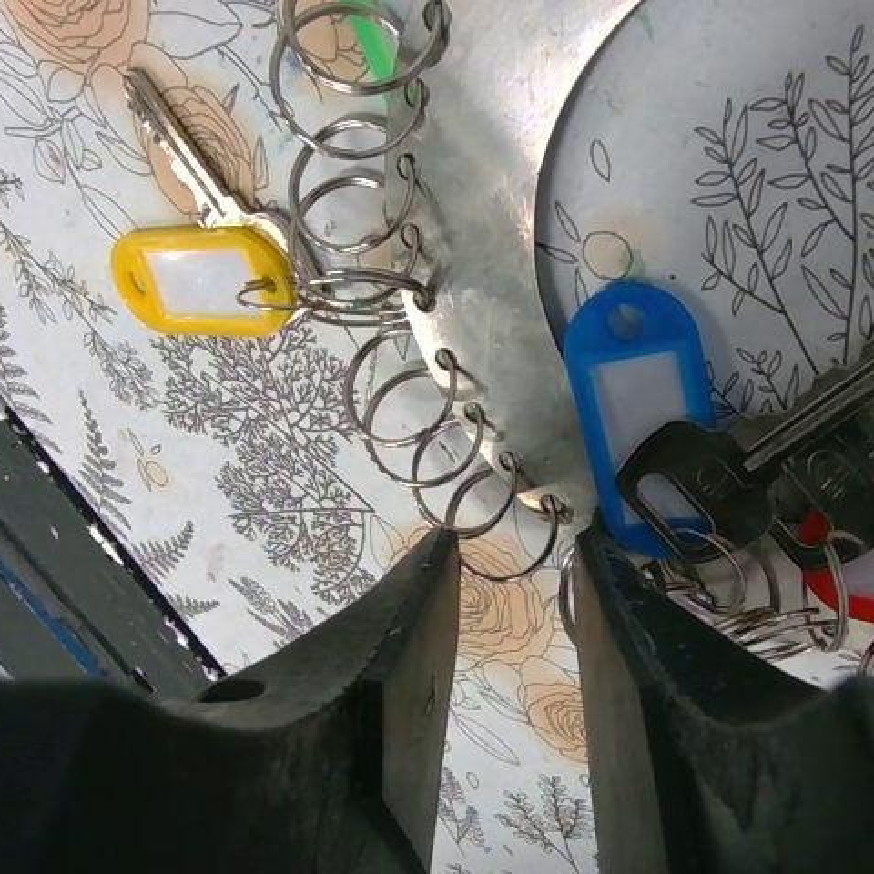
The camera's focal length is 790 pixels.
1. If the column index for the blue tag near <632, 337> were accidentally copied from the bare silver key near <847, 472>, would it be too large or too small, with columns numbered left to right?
too large
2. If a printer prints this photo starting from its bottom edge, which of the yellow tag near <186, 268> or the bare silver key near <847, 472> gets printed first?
the bare silver key
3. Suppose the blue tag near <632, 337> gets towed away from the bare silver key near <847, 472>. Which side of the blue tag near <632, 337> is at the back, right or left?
right
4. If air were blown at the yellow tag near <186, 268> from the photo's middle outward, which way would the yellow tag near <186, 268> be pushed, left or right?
left
